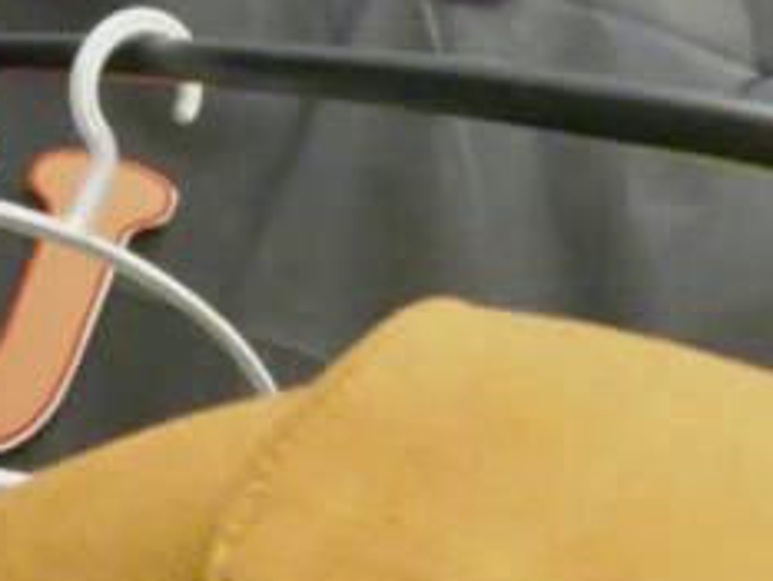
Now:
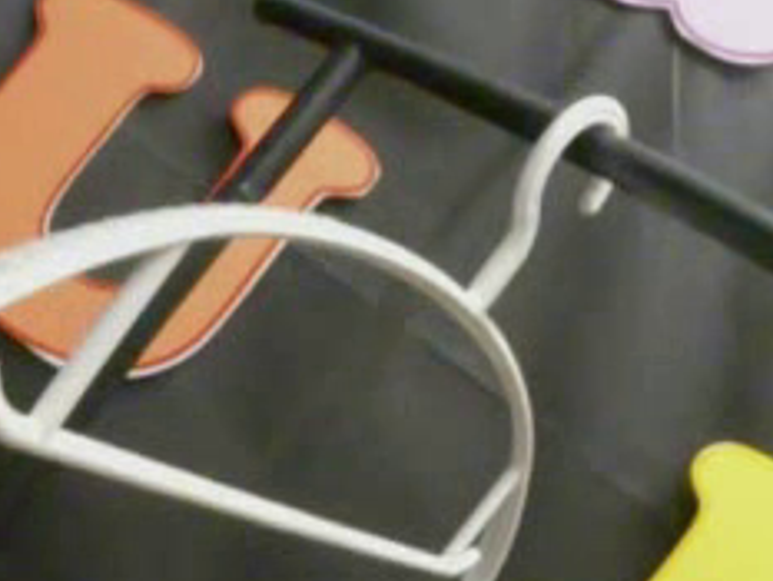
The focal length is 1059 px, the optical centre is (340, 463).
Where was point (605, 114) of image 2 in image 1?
[155, 24]
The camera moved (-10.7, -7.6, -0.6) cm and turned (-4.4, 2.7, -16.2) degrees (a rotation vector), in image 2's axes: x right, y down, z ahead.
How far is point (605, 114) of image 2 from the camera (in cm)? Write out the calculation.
Same point in image 1: (155, 24)
Lens distortion: too large to triangulate
Estimated depth ≈ 30.1 cm
